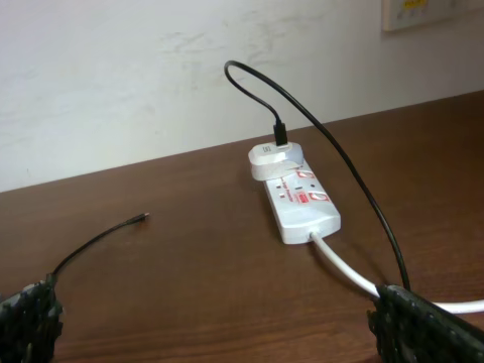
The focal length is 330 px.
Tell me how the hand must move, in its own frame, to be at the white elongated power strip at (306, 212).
Right by 3.7in, down by 4.2in and forward by 9.3in
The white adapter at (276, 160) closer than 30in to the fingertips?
Yes
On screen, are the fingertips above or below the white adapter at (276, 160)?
Below
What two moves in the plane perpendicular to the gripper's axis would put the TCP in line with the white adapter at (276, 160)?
Right by 2.9in and down by 3.1in
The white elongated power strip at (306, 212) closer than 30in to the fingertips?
Yes
